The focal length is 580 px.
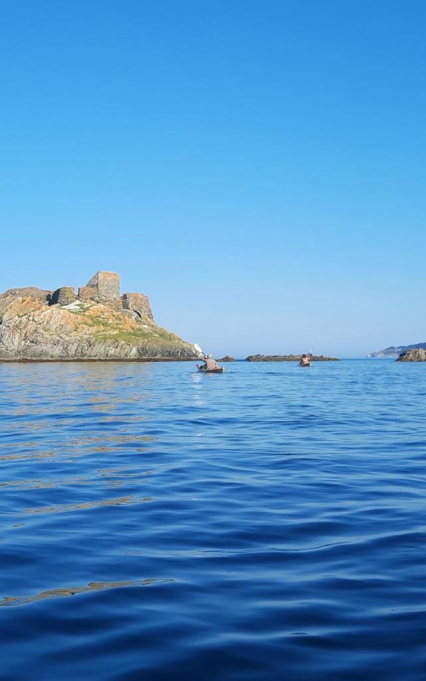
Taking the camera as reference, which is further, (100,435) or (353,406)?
(353,406)

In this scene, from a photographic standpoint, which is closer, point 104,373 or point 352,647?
point 352,647

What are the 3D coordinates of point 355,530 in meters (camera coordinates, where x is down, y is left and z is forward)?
(2.60, -1.95, 7.86)

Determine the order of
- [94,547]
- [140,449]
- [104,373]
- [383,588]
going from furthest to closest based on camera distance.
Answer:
1. [104,373]
2. [140,449]
3. [94,547]
4. [383,588]

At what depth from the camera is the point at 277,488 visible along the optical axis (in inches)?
419

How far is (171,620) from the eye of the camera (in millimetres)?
4988

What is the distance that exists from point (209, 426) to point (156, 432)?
2.43 metres

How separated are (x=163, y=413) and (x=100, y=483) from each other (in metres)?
14.1

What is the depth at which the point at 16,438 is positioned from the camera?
17.0m

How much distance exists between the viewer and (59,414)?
23547 mm

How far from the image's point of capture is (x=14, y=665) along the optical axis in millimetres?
4164

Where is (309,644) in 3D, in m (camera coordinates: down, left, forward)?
(2.40, -0.76, 4.53)

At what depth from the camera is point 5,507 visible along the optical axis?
919cm

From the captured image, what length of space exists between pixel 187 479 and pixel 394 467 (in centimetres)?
460

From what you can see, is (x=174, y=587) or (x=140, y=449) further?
(x=140, y=449)

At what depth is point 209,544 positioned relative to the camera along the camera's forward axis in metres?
7.26

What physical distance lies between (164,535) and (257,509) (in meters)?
1.95

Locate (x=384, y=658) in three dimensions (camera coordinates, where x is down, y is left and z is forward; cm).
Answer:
(236, -127, 427)

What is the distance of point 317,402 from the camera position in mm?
31312

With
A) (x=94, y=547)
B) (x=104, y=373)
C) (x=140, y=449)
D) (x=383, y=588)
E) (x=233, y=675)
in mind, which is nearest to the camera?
(x=233, y=675)

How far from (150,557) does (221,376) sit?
200 ft

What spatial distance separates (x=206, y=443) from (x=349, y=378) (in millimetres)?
52991

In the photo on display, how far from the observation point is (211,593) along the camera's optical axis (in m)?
5.57
